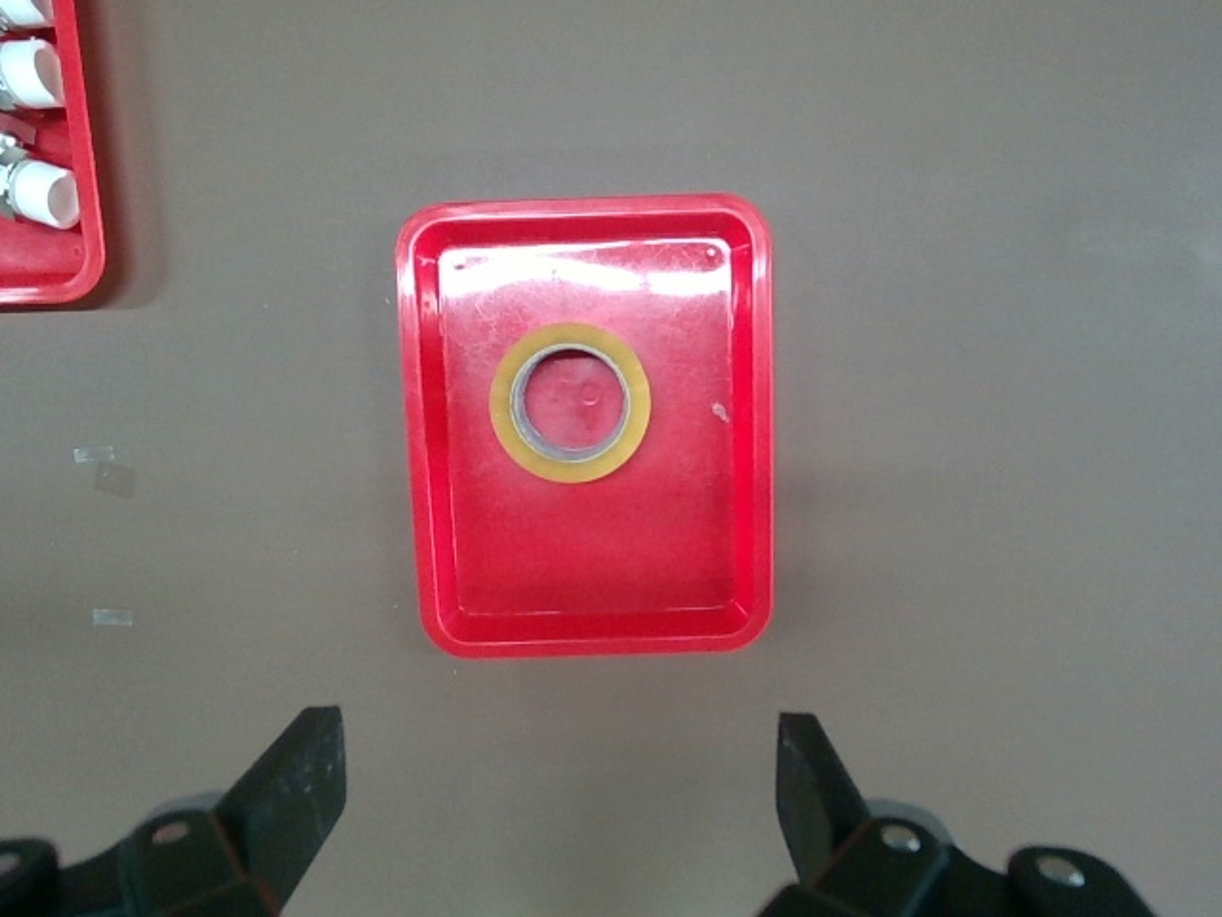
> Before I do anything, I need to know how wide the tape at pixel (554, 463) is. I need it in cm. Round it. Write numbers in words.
Eleven centimetres.
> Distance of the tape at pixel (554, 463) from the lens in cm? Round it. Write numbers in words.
Fifty-two centimetres.
